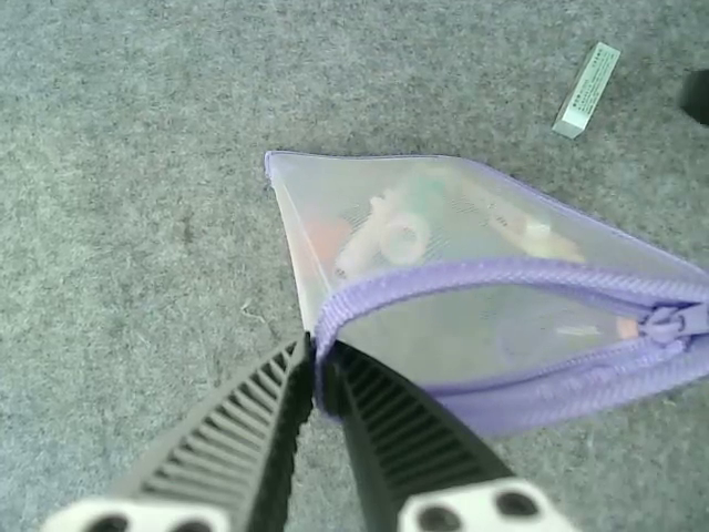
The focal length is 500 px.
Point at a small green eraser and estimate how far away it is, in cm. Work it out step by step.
Pixel: (577, 110)
Opposite edges: (573, 84), (599, 97)
Size in pixels = sqrt((599 - 573)**2 + (97 - 84)**2) = 29 px
Actual size ~ 1.9 cm
Depth = focal length * actual size / size in pixels = 500 * 1.9 / 29 = 32.8 cm
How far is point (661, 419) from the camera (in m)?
0.306
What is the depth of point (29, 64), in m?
0.321
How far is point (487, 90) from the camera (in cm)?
33.1
